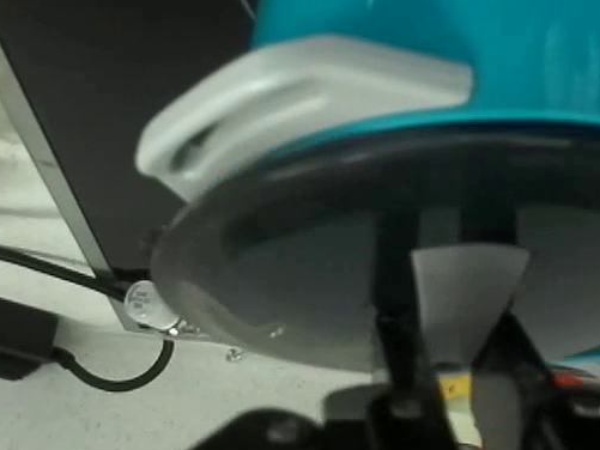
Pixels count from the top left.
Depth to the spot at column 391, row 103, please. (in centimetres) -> About 12.9 centimetres.
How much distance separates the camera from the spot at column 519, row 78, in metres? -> About 0.128 metres.
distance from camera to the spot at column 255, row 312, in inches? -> About 7.1 inches.
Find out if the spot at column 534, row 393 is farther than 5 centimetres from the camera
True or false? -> True.
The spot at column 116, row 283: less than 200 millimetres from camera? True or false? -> False.
